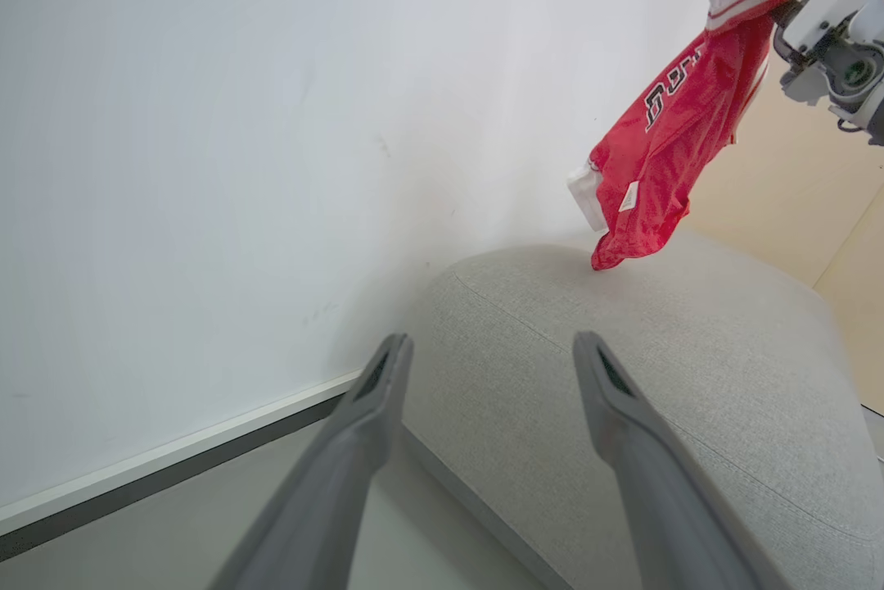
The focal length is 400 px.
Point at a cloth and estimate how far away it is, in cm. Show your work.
Position in the image: (652, 154)
Edge pixels: (640, 95), (715, 155)
Size in pixels = sqrt((715 - 640)^2 + (155 - 95)^2) = 96 px
Real size ≈ 10.7 cm
Depth = focal length * real size / size in pixels = 400 * 10.7 / 96 = 44.6 cm
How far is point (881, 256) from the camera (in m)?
1.001
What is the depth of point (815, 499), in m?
0.327
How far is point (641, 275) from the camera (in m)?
0.575
